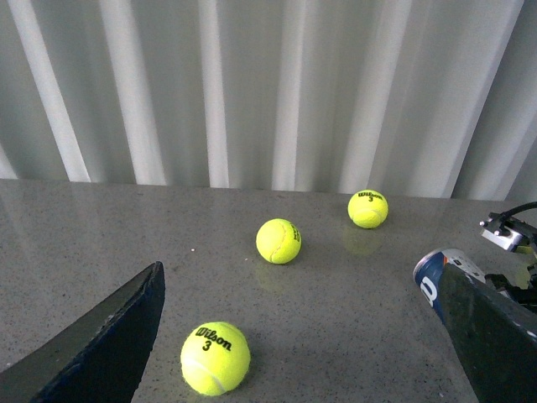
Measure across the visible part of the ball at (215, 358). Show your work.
Physical size: about 6.7 cm
Edge pixels: (181, 363), (250, 354)
Size in the image = sqrt((250 - 181)^2 + (363 - 354)^2) = 70 px
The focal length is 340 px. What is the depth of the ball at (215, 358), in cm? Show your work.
Depth = focal length * physical size / size in the image = 340 * 6.7 / 70 = 32.5 cm
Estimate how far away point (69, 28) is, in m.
0.557
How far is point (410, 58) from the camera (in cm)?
57.0
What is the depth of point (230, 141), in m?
0.633
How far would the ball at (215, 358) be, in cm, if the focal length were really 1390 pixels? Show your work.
Depth = focal length * physical size / size in the image = 1390 * 6.7 / 70 = 133.0 cm
